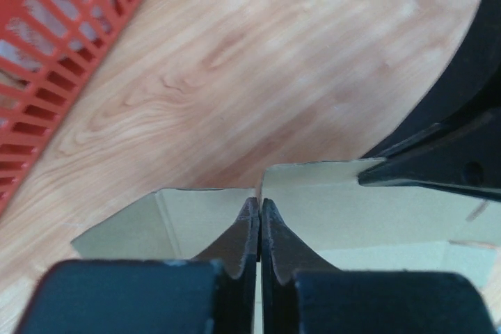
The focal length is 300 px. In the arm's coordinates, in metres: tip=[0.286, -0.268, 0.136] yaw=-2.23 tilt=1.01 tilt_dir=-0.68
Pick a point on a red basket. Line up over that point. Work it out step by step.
Red basket: pixel (37, 42)
Spot straight below the gripper: (254, 204)
Error right in the image ≈ -0.142 m
Error up in the image ≈ 0.103 m
Image right, in the arm's axes = (cos(yaw), sin(yaw)) = (cos(-2.23), sin(-2.23)) = (-0.612, -0.790)
Image up, in the arm's axes = (-sin(yaw), cos(yaw)) = (0.790, -0.612)
Move = error right × image right + error up × image up = -0.142 × (-0.612, -0.790) + 0.103 × (0.790, -0.612) = (0.168, 0.049) m
Goal = tip + move = (0.286, -0.268) + (0.168, 0.049) = (0.454, -0.219) m
Distance to move = √(0.168² + 0.049²) = 0.175 m
Lined up before the move (within 0.02 m)? 0.175 ≥ 0.02, so no
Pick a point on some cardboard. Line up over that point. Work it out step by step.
Cardboard: pixel (376, 229)
Spot straight below the gripper: (254, 204)
Error right in the image ≈ 0.093 m
Error up in the image ≈ -0.018 m
Image right, in the arm's axes = (cos(yaw), sin(yaw)) = (cos(-2.23), sin(-2.23)) = (-0.612, -0.790)
Image up, in the arm's axes = (-sin(yaw), cos(yaw)) = (0.790, -0.612)
Move = error right × image right + error up × image up = 0.093 × (-0.612, -0.790) + (-0.018) × (0.790, -0.612) = (-0.071, -0.062) m
Goal = tip + move = (0.286, -0.268) + (-0.071, -0.062) = (0.215, -0.330) m
Distance to move = √((-0.071)² + (-0.062)²) = 0.094 m
Lined up before the move (within 0.02 m)? 0.094 ≥ 0.02, so no
